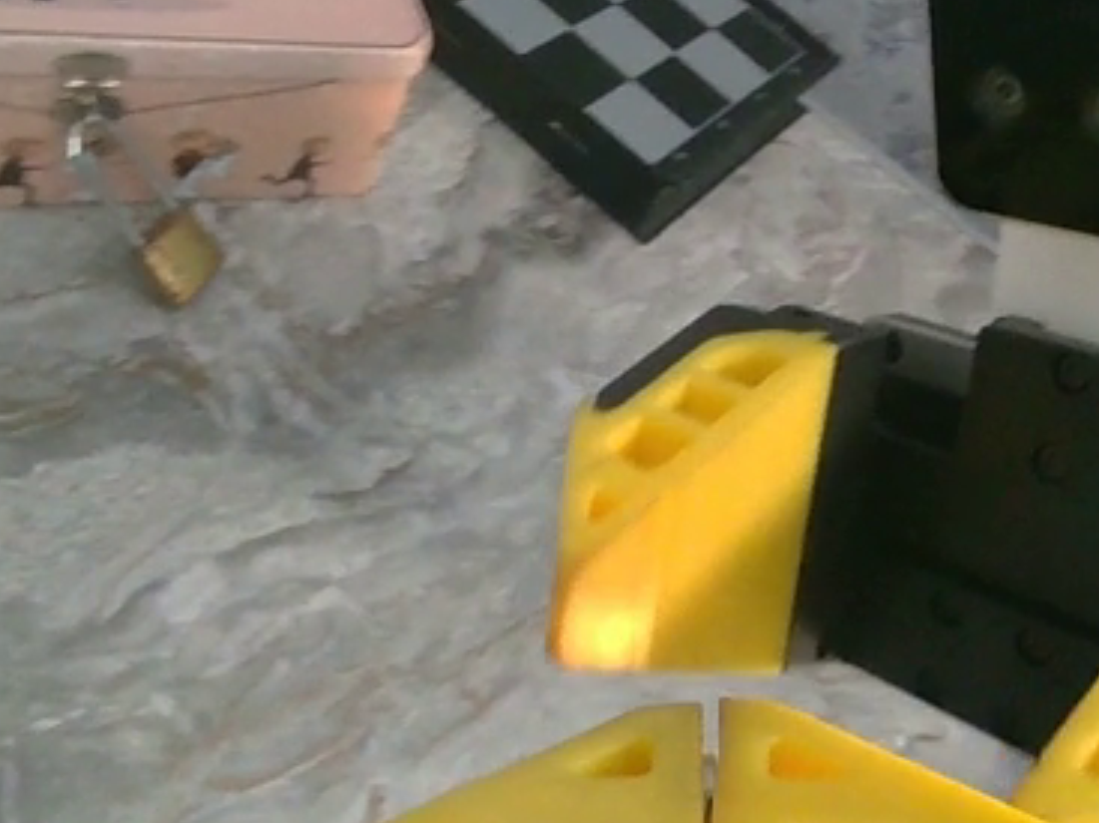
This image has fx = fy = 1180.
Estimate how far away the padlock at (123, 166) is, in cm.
40.6
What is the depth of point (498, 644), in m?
0.412
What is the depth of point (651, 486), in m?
0.160
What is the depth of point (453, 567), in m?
0.423
